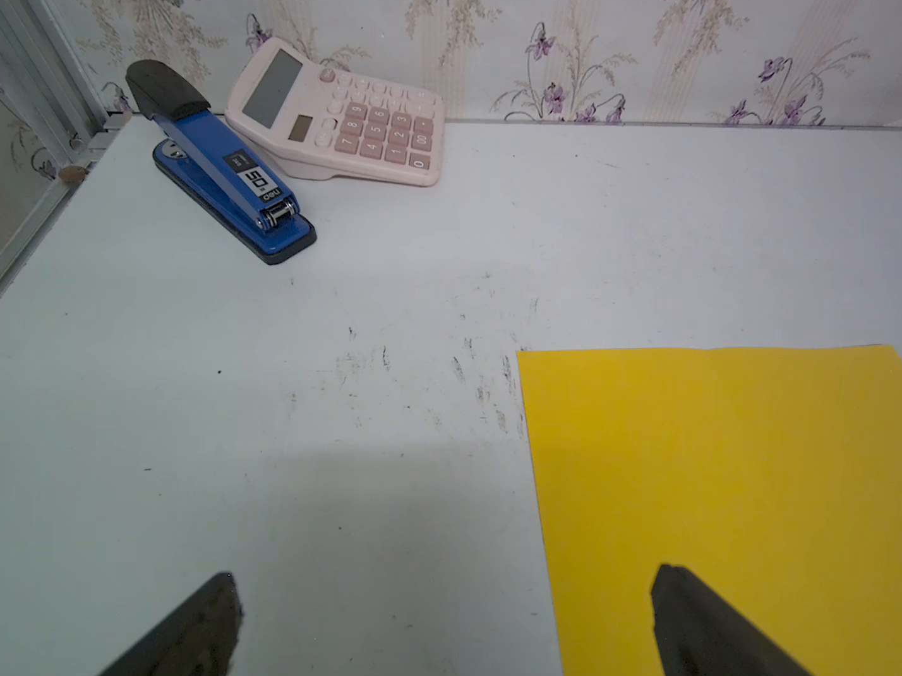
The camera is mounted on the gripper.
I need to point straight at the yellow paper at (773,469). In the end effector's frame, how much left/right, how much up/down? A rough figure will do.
15 cm to the right and 5 cm down.
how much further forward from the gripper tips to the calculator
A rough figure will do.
28 cm.
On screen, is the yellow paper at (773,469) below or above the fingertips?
Above.
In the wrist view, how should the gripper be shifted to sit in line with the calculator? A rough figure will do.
9 cm to the left and 9 cm up.
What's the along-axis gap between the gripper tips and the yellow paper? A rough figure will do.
9 cm.
